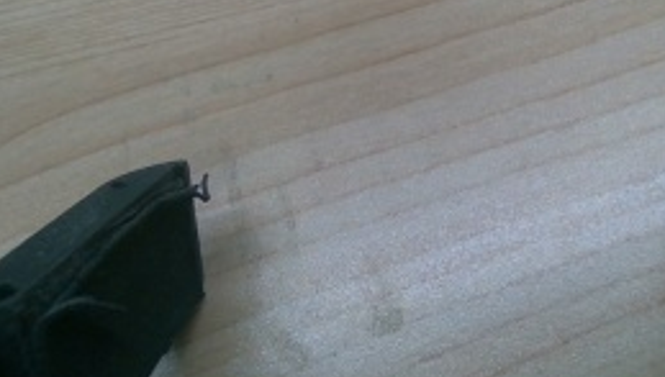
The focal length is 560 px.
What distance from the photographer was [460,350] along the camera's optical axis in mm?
93

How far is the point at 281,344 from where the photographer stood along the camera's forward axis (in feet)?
0.322

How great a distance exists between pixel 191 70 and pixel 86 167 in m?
0.028

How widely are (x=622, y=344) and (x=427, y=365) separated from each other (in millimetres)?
33

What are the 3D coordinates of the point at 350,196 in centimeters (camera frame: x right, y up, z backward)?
(0.4, -0.1, -10.6)

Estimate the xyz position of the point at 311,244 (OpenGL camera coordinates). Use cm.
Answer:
(-0.3, -1.0, -10.4)

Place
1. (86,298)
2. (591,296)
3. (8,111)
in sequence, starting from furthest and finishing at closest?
(8,111)
(591,296)
(86,298)

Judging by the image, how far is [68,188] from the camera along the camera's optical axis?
11.5 cm

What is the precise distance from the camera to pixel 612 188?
0.328ft

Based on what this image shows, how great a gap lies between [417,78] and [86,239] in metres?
0.070

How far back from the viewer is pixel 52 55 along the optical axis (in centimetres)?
12.8

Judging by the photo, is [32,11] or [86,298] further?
[32,11]

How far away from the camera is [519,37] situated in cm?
11.4

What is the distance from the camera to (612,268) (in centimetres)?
9.5

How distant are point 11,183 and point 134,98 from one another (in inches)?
1.09

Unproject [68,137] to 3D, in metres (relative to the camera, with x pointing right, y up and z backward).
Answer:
(-0.052, 0.011, -0.120)

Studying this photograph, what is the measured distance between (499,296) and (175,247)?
5.3 cm

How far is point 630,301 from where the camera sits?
3.63 inches

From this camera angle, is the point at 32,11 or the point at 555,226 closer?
the point at 555,226

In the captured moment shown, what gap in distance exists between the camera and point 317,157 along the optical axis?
11.0cm

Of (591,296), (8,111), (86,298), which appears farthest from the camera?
(8,111)

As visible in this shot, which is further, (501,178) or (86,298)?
(501,178)

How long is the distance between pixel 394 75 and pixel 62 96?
0.227ft
